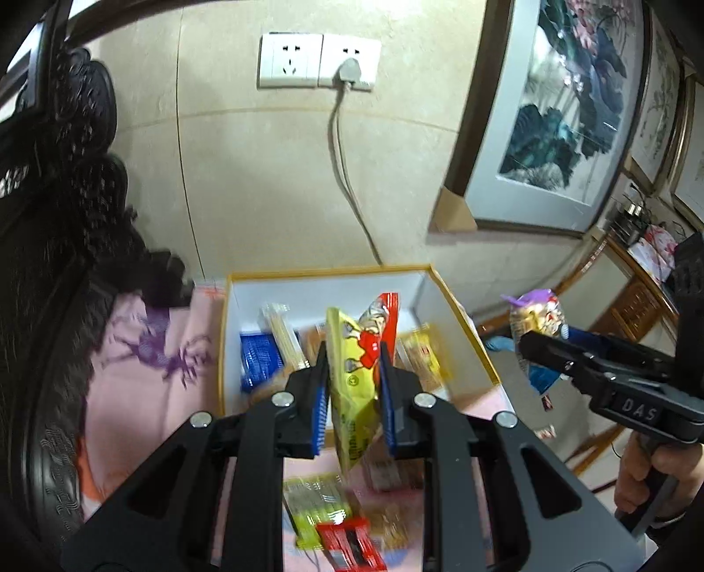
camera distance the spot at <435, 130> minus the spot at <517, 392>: -25.7 cm
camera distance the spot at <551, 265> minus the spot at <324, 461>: 49.4 cm
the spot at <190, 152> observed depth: 33.8 cm
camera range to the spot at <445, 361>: 40.5 cm
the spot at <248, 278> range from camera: 37.1 cm
